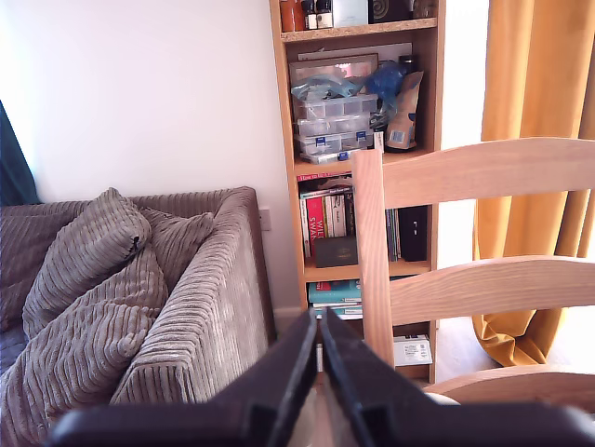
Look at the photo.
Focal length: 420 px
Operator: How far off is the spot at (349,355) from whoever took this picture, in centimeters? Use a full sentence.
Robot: The z-distance from the camera to the spot at (349,355) is 9.7 cm.
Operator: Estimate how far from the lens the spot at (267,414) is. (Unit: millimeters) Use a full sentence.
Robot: Looking through the camera, the spot at (267,414) is about 67 mm away.
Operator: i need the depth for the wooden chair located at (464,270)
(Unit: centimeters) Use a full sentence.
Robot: The distance between the lens and the wooden chair located at (464,270) is 51.0 cm.
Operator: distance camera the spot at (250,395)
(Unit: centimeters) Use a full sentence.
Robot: From where the picture was taken, the spot at (250,395) is about 8.1 cm away.
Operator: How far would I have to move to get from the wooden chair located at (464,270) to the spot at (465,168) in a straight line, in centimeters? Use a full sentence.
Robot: The wooden chair located at (464,270) and the spot at (465,168) sit about 12.3 cm from each other.
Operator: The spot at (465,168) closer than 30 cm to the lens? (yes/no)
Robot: no
